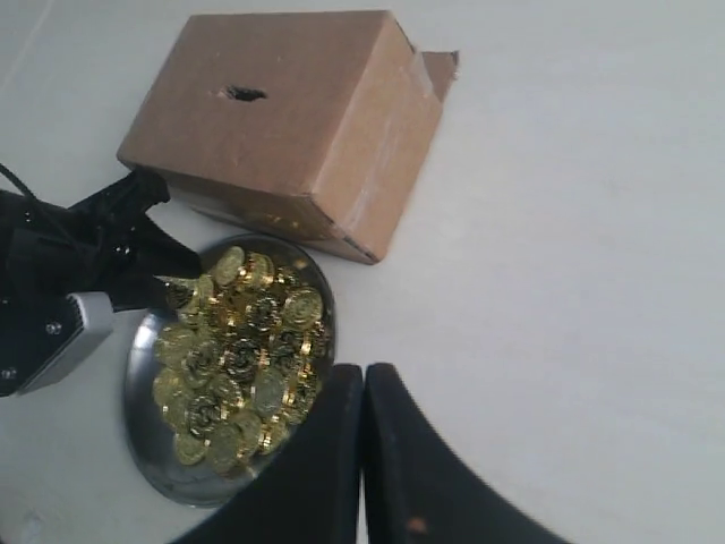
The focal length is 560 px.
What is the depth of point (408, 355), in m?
0.380
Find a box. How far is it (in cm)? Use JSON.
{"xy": [288, 124], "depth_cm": 35.9}
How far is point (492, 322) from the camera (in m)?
0.362
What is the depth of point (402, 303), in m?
0.398
